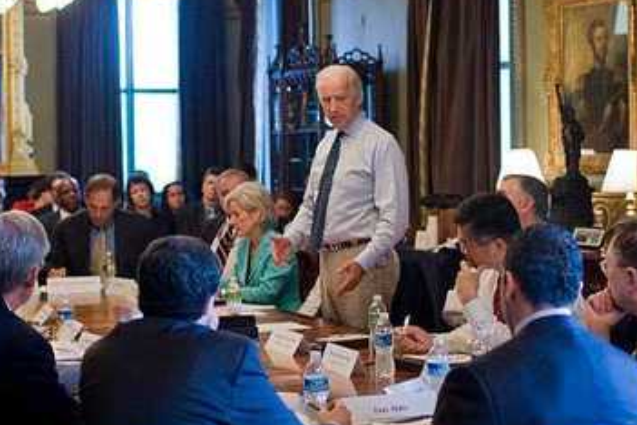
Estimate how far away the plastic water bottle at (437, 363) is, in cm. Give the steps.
Edge pixels: (445, 342), (426, 384)
Real size ≈ 12.9 cm
Size in pixels = √((445 - 426)² + (384 - 342)²) = 46 px
Focal length ≈ 1400 px
Depth = focal length × real size / size in pixels = 1400 × 12.9 / 46 = 392.6 cm
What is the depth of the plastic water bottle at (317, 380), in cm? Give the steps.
Edge pixels: (318, 349), (314, 411)
Real size ≈ 16.5 cm
Size in pixels = √((318 - 314)² + (411 - 349)²) = 62 px
Depth = focal length × real size / size in pixels = 1400 × 16.5 / 62 = 372.6 cm
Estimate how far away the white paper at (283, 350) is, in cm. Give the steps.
Edge pixels: (283, 327), (283, 368)
Real size ≈ 12.6 cm
Size in pixels = 368 - 327 = 41 px
Depth = focal length × real size / size in pixels = 1400 × 12.6 / 41 = 430.2 cm
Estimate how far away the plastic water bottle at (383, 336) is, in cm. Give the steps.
Edge pixels: (380, 295), (381, 387)
Real size ≈ 26.5 cm
Size in pixels = √((381 - 380)² + (387 - 295)²) = 92 px
Depth = focal length × real size / size in pixels = 1400 × 26.5 / 92 = 403.3 cm
